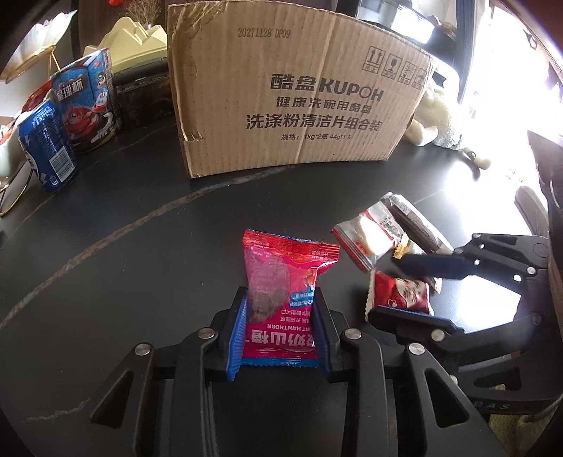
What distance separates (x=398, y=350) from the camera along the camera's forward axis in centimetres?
6.8

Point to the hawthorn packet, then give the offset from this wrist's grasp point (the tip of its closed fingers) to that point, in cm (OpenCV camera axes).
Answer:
[282, 302], offset (0.2, -0.3, -2.7)

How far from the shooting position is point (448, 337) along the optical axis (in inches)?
2.78

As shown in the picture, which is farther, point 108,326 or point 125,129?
point 125,129

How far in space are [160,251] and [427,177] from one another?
0.326 metres

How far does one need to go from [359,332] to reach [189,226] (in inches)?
5.37

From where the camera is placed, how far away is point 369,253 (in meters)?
0.149

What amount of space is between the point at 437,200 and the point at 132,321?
33.3cm

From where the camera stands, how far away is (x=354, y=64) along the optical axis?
0.116 m

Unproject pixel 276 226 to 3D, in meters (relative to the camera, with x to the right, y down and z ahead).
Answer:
(-0.002, -0.009, 0.165)

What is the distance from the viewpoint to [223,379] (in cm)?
6.3

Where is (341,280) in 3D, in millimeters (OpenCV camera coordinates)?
(44, 29, 146)

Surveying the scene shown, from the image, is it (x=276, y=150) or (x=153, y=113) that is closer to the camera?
(x=276, y=150)

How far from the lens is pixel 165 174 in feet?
0.600

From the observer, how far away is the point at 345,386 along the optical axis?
0.351 ft

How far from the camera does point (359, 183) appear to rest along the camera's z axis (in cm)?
20.5

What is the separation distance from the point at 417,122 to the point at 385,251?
0.269 meters

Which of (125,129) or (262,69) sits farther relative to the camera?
(125,129)
